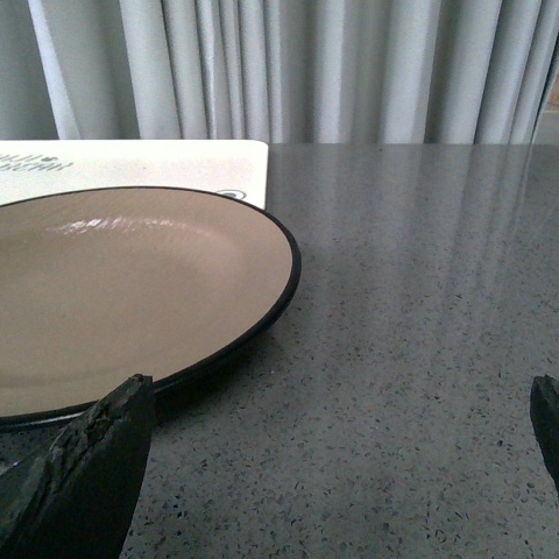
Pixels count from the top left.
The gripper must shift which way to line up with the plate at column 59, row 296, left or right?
left
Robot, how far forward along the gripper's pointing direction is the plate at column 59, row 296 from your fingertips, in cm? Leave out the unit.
15.9
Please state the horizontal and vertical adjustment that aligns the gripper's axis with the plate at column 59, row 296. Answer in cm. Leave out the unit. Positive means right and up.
(-14.9, -7.4)
